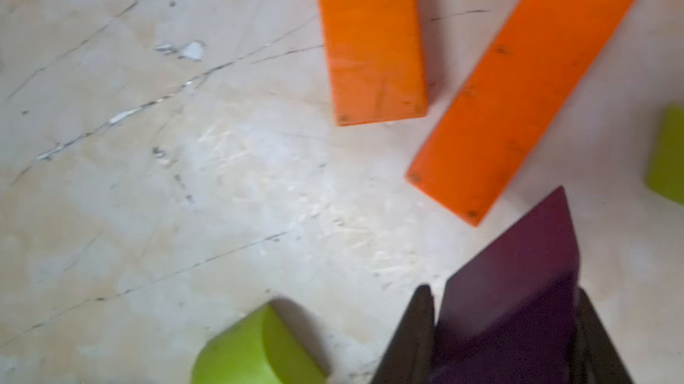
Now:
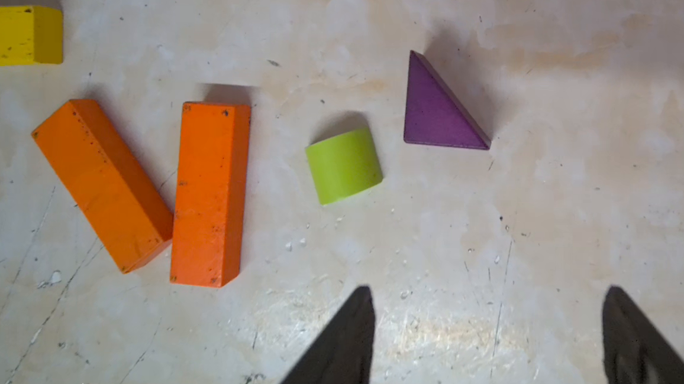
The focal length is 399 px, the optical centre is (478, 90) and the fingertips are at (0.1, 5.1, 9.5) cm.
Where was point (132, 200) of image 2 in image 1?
[409, 25]
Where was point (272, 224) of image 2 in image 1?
[559, 170]
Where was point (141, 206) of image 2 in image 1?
[417, 43]
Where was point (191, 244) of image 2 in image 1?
[467, 146]
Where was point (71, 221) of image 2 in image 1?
out of view
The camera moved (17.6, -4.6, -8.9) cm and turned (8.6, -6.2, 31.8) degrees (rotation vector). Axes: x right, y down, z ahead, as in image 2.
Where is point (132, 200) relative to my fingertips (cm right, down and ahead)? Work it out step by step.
Match in image 1: (409, 25)
Lens distortion: small
Without the rotation = (409, 25) rotated by (-8.6, 6.2, -31.8) degrees = (444, 116)
Parallax in x = 444 - 132 = 312 px
Pixels from centre = 444 - 478 = -34 px
Depth = (focal length * move right - pixels from centre * move ahead) / parallax = (399 * 17.6 - (-34) * (-8.9)) / 312 = (7022.4 - 302.6) / 312 = 6719.8 / 312 = 21.5 cm
Right of the camera: about -18.7 cm
Down from the camera: about 5.5 cm
From the fingertips = (right, down, depth) - fingertips = (-18.7, 5.5, 21.5) - (0.1, 5.1, 9.5) = (-18.8, 0.4, 12.0) cm
Is that point where the fingertips would close? no
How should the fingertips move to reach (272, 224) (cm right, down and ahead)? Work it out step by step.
Match in image 1: (559, 170)
Lens distortion: small
Without the rotation = (559, 170) rotated by (-8.6, 6.2, -31.8) degrees = (656, 164)
Parallax in x = 656 - 272 = 384 px
Pixels from centre = 656 - 478 = 178 px
Depth = (focal length * move right - pixels from centre * move ahead) / parallax = (399 * 17.6 - 178 * (-8.9)) / 384 = (7022.4 - (-1584.2)) / 384 = 8606.6 / 384 = 22.4 cm
Right of the camera: about -11.6 cm
Down from the camera: about 7.0 cm
From the fingertips = (right, down, depth) - fingertips = (-11.6, 7.0, 22.4) - (0.1, 5.1, 9.5) = (-11.7, 1.9, 12.9) cm
Is that point where the fingertips would close? no
